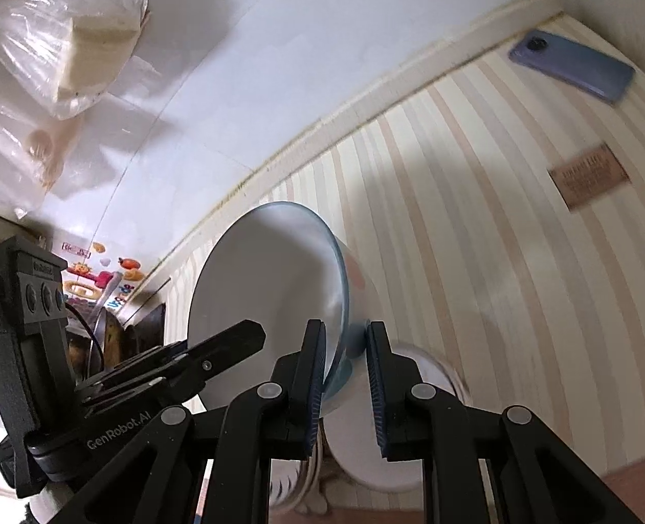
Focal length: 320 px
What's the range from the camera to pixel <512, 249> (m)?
0.24

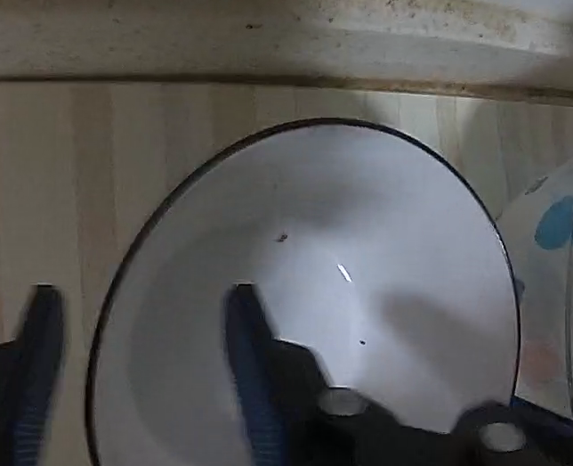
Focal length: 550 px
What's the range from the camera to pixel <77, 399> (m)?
0.15

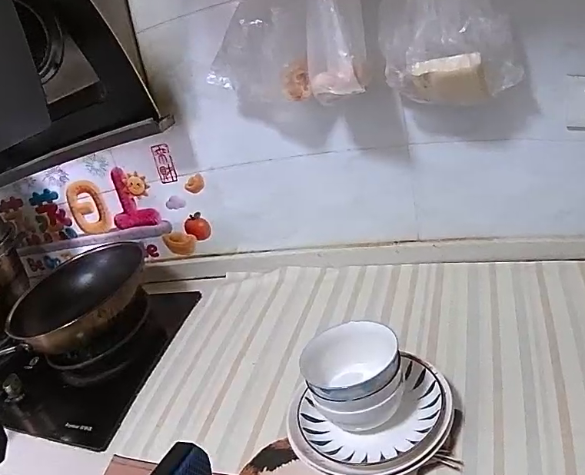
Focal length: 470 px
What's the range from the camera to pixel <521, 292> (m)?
0.71

